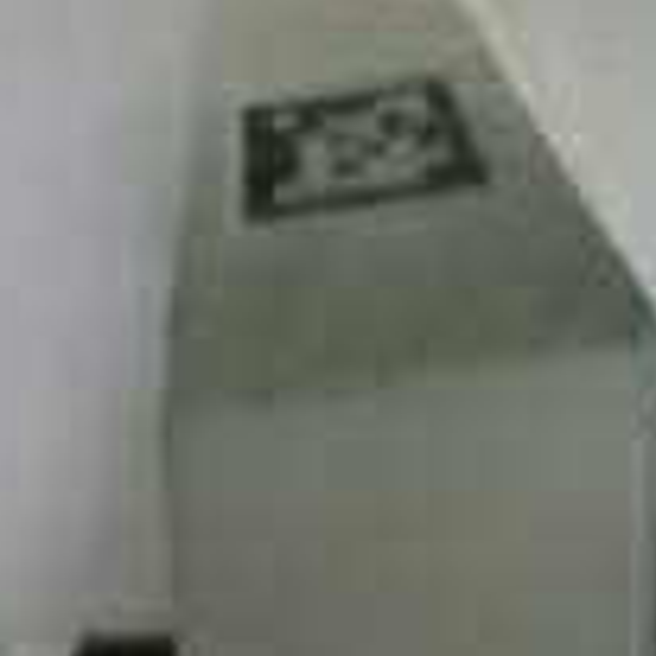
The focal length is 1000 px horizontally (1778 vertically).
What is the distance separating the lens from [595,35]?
123 mm

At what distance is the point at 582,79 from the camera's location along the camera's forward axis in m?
0.124

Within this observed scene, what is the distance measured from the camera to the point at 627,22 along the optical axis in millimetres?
123

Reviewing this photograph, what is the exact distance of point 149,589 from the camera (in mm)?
160

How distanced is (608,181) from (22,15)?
8.1 centimetres

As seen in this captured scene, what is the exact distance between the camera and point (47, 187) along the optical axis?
0.478 feet

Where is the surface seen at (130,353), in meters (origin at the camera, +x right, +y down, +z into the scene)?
(-0.030, 0.002, 0.152)

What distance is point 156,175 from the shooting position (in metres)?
0.147

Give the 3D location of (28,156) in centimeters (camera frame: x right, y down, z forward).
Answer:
(-4.3, -1.4, 14.5)

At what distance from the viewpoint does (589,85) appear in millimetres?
124

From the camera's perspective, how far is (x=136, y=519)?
15.8 cm

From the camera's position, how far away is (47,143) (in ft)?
0.474

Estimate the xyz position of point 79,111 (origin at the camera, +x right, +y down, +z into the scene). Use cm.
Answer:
(-3.6, -1.8, 14.4)
